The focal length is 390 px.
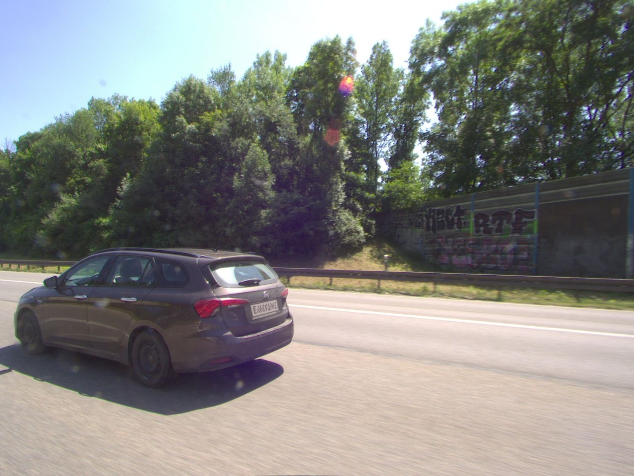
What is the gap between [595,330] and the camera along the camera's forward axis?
7724 millimetres

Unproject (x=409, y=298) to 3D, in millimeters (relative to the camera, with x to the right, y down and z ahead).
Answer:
(2945, 1848, 12507)

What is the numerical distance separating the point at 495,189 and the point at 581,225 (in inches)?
224

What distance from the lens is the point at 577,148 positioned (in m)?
17.8

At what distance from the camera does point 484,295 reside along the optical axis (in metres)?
12.8

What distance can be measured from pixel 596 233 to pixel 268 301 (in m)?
18.0

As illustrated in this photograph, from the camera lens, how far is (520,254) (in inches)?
800

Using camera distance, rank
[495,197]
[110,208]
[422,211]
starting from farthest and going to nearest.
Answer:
[110,208] → [422,211] → [495,197]

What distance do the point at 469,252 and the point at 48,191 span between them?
140 ft

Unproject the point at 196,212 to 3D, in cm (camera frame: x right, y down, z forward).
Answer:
(-864, -176, 2755)

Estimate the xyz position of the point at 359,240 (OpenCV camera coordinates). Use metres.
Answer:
(2.85, 0.16, 26.55)

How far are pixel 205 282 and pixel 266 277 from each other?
0.69 metres

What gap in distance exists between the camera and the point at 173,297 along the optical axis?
13.2 ft

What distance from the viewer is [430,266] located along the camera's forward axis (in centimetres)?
2555

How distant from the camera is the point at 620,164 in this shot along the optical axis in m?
20.2

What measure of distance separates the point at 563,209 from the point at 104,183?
3994cm

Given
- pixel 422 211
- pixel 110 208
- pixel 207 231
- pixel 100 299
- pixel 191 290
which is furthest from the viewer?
pixel 110 208

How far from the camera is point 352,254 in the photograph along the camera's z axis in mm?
26115

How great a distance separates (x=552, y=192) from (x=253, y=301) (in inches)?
761

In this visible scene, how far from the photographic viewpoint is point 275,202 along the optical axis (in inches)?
995

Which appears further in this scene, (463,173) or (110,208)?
(110,208)

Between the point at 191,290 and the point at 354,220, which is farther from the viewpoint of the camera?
the point at 354,220
